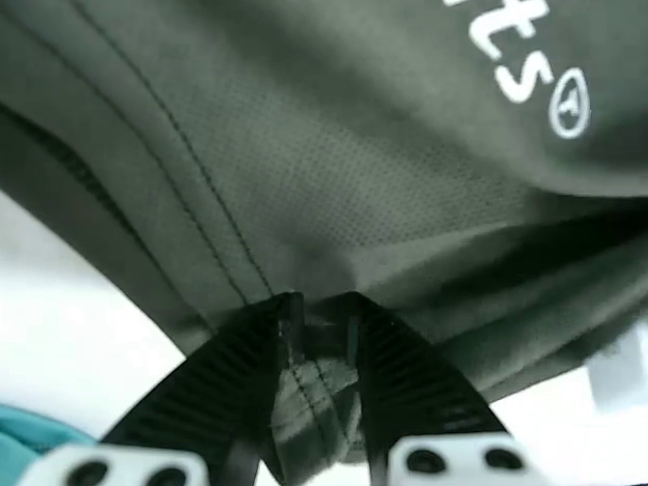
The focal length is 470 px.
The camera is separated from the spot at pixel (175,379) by 4 inches.
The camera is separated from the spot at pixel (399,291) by 5 inches.
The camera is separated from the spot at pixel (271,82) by 4 inches.
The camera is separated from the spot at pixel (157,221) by 4 inches.
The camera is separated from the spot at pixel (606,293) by 5 inches.
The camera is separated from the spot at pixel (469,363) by 6 inches.
